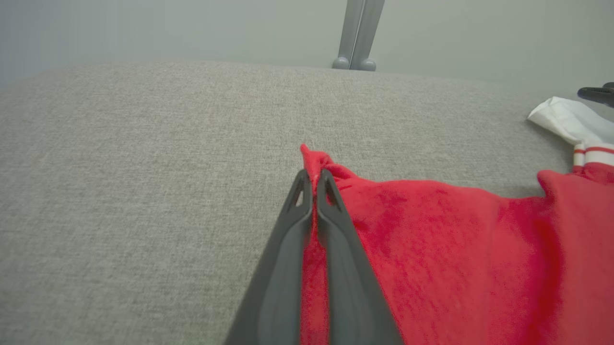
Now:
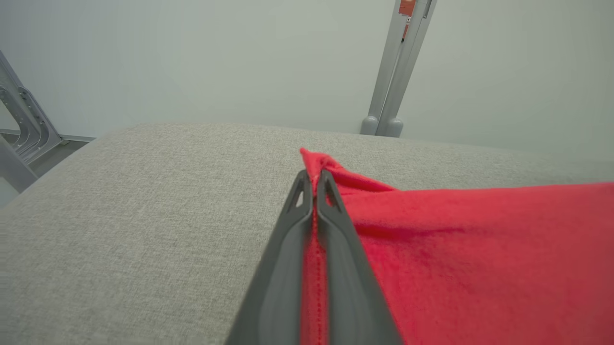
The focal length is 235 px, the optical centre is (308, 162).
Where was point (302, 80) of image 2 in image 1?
[262, 14]
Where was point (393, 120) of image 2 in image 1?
[365, 61]
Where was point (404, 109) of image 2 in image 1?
[376, 48]
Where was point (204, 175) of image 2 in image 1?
[126, 114]
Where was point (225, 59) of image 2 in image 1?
out of view
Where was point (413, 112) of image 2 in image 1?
[386, 52]
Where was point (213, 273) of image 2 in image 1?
[130, 224]
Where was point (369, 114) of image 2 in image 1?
[340, 54]
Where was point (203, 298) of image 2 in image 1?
[116, 254]
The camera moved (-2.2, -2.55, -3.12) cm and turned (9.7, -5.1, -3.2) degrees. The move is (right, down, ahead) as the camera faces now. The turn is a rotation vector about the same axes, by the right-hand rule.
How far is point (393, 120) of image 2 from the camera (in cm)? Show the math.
In image 1: (365, 61)
Lens distortion: small
Corrected for the turn = (365, 61) rotated by (-9.7, 5.1, 3.2) degrees = (388, 107)
Shift in y = 107 - 120 = -13 px
Pixels from centre = 107 - 162 = -55 px
Depth = (focal length × move down - pixels from centre × move ahead) / shift = (235 × (-2.55) - (-55) × (-3.12)) / (-13) = (-599.25 - 171.6) / (-13) = -770.85 / (-13) = 59.3 cm
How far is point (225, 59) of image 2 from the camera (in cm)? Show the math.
In image 1: out of view, so can't triangulate
Estimated depth ≈ 53.5 cm
